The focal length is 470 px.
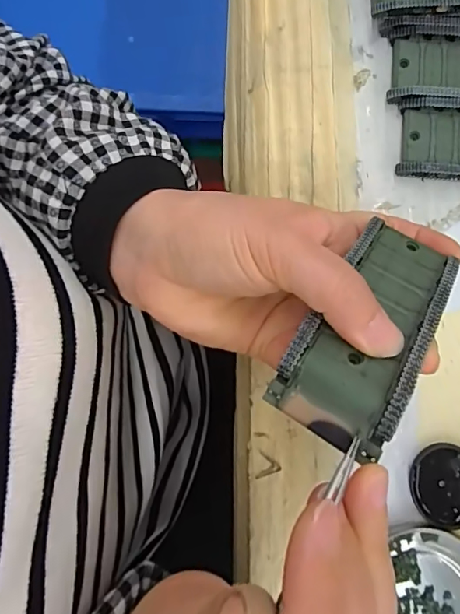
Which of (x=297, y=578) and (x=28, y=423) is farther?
(x=28, y=423)

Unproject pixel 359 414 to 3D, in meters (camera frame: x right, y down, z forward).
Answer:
(0.045, 0.033, 0.166)

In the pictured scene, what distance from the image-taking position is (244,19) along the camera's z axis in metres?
0.258

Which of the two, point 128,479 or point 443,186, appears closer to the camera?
point 443,186

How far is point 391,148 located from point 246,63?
0.101 m

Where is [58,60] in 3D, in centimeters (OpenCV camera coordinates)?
(-10.4, -15.2, 27.8)

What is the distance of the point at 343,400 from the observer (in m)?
0.167

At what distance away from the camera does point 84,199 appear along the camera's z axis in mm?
215

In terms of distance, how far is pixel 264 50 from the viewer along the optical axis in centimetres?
25.2

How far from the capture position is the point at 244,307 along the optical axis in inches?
8.17

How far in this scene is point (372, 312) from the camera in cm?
16.8

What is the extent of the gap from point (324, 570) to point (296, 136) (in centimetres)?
19.4

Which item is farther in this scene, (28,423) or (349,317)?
(28,423)

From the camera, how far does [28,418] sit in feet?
0.652

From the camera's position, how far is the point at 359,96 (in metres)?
0.249

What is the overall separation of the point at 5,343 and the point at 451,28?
262mm

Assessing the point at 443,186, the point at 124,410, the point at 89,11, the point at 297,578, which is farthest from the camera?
the point at 89,11

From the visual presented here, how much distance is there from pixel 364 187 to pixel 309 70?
77 millimetres

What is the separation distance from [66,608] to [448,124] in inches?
10.75

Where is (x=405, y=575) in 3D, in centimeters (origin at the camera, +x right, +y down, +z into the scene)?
(8.7, 12.2, 25.5)

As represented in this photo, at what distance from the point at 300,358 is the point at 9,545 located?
0.373 feet

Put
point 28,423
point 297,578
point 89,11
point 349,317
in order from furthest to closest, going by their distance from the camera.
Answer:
point 89,11 → point 28,423 → point 349,317 → point 297,578

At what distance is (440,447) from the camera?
24.7 centimetres
